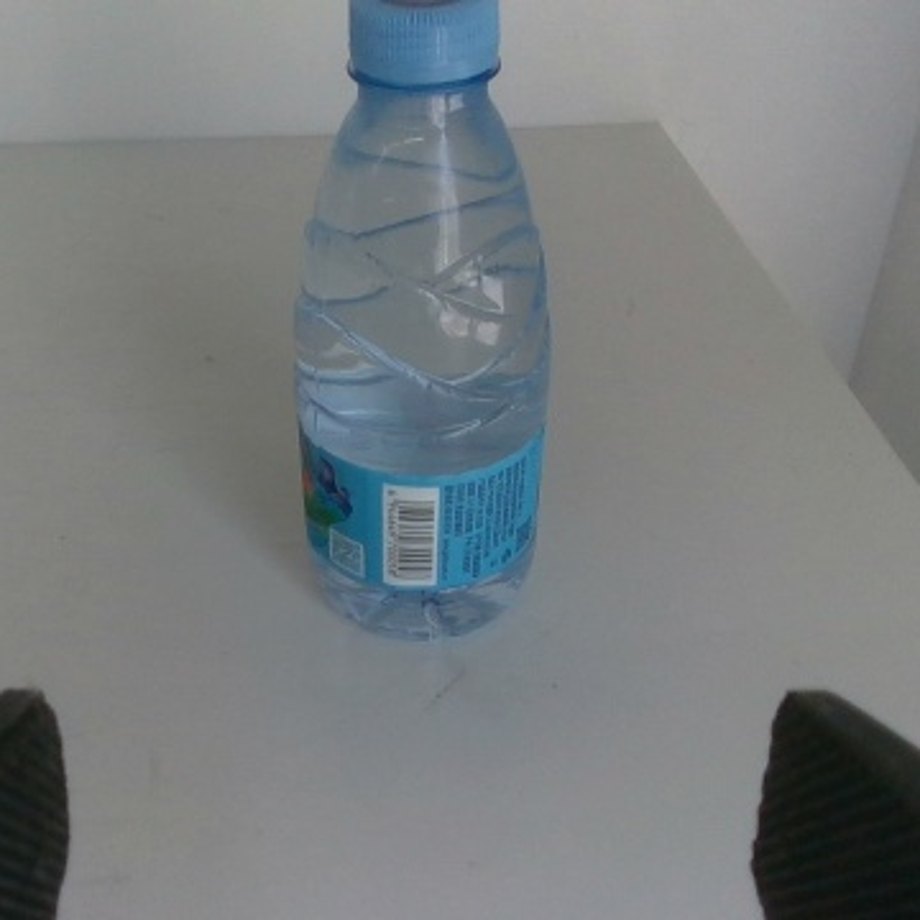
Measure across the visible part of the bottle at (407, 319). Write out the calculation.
Actual span ≈ 6.1 cm
Edge pixels: (295, 319), (548, 319)
Span in pixels = 548 - 295 = 253 px
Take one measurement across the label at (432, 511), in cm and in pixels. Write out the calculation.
Actual span ≈ 6.1 cm
Edge pixels: (304, 510), (534, 513)
Span in pixels = √((534 - 304)² + (513 - 510)²) = 230 px
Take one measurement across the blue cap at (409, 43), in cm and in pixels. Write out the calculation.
Actual span ≈ 3.0 cm
Edge pixels: (351, 43), (497, 43)
Span in pixels = 497 - 351 = 146 px
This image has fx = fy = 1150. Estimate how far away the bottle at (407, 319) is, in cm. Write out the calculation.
Distance from the camera = focal length · actual span / span in pixels = 1150 · 6.1 / 253 = 27.7 cm
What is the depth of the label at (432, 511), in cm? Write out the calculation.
Distance from the camera = focal length · actual span / span in pixels = 1150 · 6.1 / 230 = 30.5 cm
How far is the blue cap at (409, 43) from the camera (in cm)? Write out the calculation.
Distance from the camera = focal length · actual span / span in pixels = 1150 · 3.0 / 146 = 23.6 cm
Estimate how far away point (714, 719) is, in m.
0.303
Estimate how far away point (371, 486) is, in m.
0.284
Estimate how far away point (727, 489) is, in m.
0.381
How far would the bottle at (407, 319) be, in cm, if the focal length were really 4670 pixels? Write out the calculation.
Distance from the camera = focal length · actual span / span in pixels = 4670 · 6.1 / 253 = 112.6 cm
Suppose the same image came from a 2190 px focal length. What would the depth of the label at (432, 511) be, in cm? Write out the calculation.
Distance from the camera = focal length · actual span / span in pixels = 2190 · 6.1 / 230 = 58.1 cm
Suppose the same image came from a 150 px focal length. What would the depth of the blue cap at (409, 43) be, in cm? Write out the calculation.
Distance from the camera = focal length · actual span / span in pixels = 150 · 3.0 / 146 = 3.1 cm
